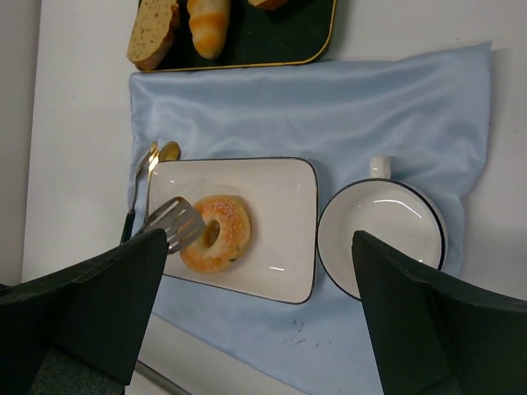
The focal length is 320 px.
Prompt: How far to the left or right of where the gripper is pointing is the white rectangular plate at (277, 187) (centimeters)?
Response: 1.2 centimeters right

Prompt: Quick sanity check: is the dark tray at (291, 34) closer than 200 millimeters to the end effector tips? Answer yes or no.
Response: no

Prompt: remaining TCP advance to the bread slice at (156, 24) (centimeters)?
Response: 37.6 centimeters

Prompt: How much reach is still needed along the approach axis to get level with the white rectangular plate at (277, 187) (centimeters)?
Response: 15.3 centimeters

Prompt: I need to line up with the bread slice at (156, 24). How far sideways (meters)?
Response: 0.152 meters left

